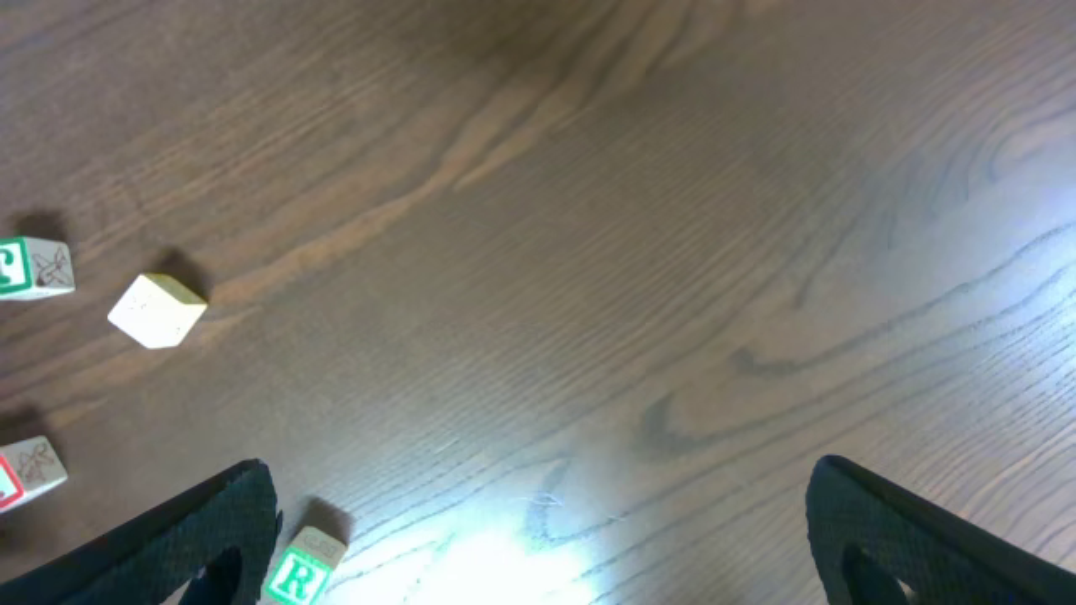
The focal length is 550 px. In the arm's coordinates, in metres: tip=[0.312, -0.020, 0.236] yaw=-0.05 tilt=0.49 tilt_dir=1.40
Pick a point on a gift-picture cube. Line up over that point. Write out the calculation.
Gift-picture cube: at (31, 468)
Going straight down, the gripper lands at: (509, 378)
Gap right in the image: about -0.266 m
Gap up in the image: about -0.047 m
Image right, in the arm's axes = (cos(yaw), sin(yaw)) = (cos(-0.05), sin(-0.05)) = (0.999, -0.050)
Image up, in the arm's axes = (-sin(yaw), cos(yaw)) = (0.050, 0.999)
Move = gap right * image right + gap up * image up = -0.266 * (0.999, -0.050) + (-0.047) * (0.050, 0.999) = (-0.268, -0.034) m
New position = tip + move = (0.312, -0.020) + (-0.268, -0.034) = (0.044, -0.054) m
Length of the move = sqrt((-0.268)^2 + (-0.034)^2) = 0.270 m
Lined up before moving (within 0.02 m)? 0.270 >= 0.02, so no
